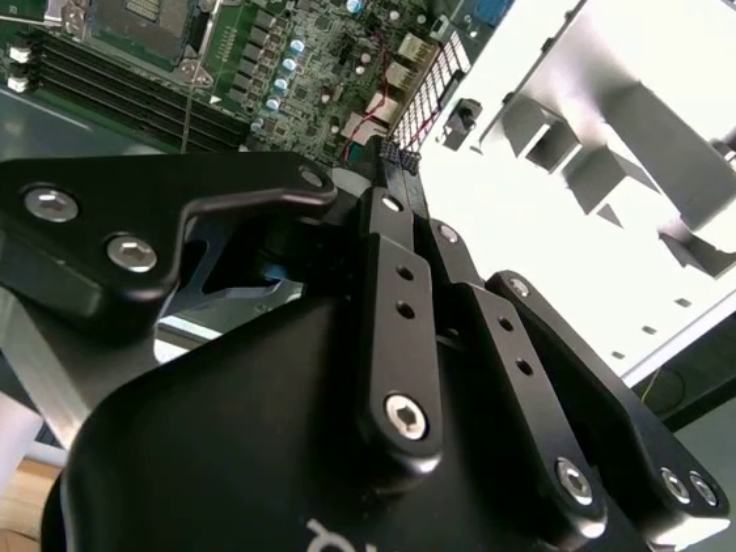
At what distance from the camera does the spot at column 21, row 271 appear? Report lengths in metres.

0.069 metres

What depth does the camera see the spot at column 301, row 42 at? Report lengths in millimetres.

305 millimetres

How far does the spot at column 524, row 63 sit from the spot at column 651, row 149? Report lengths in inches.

6.8 inches

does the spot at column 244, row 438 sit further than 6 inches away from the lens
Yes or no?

No

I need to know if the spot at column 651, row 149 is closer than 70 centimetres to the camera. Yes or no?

Yes

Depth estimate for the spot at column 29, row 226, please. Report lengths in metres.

0.067 metres

